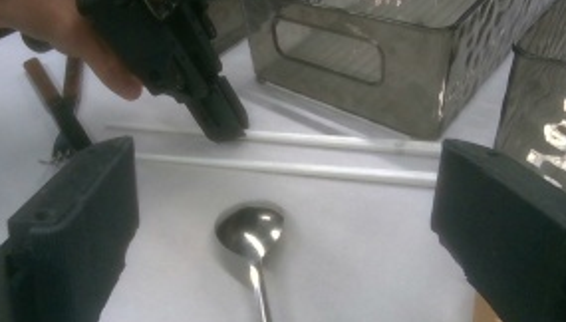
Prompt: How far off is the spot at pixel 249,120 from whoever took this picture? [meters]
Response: It's 0.306 metres away.

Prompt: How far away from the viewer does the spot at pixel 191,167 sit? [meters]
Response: The spot at pixel 191,167 sits about 0.278 metres away.

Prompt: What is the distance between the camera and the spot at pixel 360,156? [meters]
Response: Somewhere near 0.269 metres.

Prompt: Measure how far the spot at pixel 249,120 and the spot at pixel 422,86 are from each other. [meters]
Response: Best guess: 0.119 metres.

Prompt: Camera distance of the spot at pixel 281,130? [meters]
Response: Its depth is about 0.295 metres.

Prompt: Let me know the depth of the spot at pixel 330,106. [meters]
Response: Somewhere near 0.305 metres.

